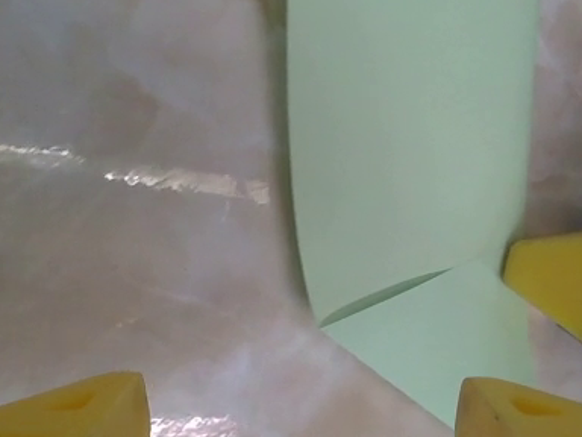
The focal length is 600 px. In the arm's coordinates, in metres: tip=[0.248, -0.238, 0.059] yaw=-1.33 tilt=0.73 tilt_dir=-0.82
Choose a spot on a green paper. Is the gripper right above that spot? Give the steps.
Green paper: at (455, 326)
Spot straight below the gripper: (170, 321)
Gap right in the image ~ 0.093 m
Gap up in the image ~ -0.020 m
Image right, in the arm's axes = (cos(yaw), sin(yaw)) = (cos(-1.33), sin(-1.33)) = (0.238, -0.971)
Image up, in the arm's axes = (-sin(yaw), cos(yaw)) = (0.971, 0.238)
Move = gap right * image right + gap up * image up = 0.093 * (0.238, -0.971) + (-0.020) * (0.971, 0.238) = (0.003, -0.095) m
New position = tip + move = (0.248, -0.238) + (0.003, -0.095) = (0.251, -0.333) m
Distance to move = sqrt(0.003**2 + (-0.095)**2) = 0.095 m
Lined up (within 0.02 m)? 0.095 >= 0.02, so no
